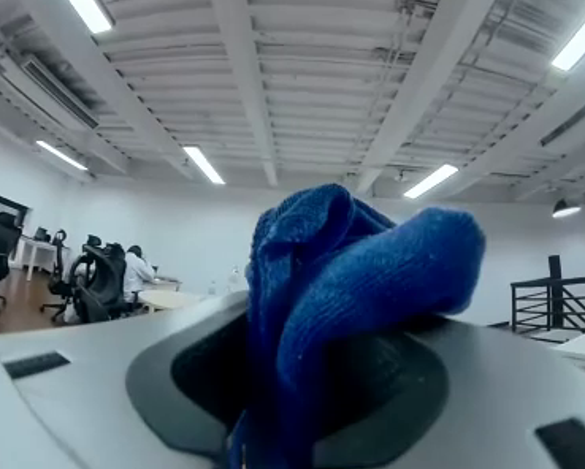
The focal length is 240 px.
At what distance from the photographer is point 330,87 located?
6.639 feet

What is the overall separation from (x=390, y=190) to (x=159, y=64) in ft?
12.480

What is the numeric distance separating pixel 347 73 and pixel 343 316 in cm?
232.9

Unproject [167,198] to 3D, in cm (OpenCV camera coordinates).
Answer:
(-233.8, -57.7, 416.4)

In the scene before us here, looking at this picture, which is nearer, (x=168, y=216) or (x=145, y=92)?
(x=145, y=92)

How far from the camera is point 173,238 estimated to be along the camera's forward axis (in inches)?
160.86

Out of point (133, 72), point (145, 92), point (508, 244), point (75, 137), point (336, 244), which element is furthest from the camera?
point (508, 244)

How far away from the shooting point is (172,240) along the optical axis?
4.085 metres

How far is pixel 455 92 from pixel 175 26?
2795 mm

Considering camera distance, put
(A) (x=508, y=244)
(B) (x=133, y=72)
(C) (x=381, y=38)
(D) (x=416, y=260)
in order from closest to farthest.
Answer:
1. (D) (x=416, y=260)
2. (C) (x=381, y=38)
3. (B) (x=133, y=72)
4. (A) (x=508, y=244)

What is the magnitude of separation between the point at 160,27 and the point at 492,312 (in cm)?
589.9

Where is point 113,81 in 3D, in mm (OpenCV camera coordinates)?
(-2081, -1593, 1954)

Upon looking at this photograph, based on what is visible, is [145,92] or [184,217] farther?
[184,217]

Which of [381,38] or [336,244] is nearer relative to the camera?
[336,244]

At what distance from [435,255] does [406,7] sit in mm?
2015

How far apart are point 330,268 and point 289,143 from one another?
131.56 inches

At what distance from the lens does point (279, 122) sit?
2708 millimetres

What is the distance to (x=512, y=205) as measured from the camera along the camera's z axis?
355.3 cm

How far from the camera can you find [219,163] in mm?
4148

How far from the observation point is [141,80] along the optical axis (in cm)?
207.5

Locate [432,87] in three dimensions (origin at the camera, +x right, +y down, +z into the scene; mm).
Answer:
(1145, -1112, 1503)

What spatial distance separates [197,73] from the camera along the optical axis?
77.97 inches

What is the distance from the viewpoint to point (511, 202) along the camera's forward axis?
356.9cm
